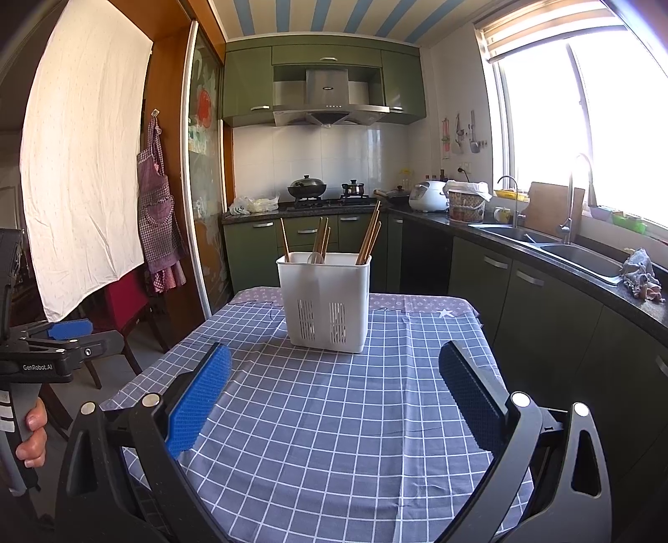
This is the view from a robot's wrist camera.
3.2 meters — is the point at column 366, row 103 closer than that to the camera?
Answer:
yes
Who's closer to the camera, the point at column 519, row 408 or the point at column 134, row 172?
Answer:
the point at column 519, row 408
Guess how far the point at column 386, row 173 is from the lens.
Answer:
2.38 meters
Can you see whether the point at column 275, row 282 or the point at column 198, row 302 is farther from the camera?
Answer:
the point at column 275, row 282
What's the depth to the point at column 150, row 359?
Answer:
1.40 meters
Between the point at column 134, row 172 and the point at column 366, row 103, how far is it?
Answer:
2.10 meters
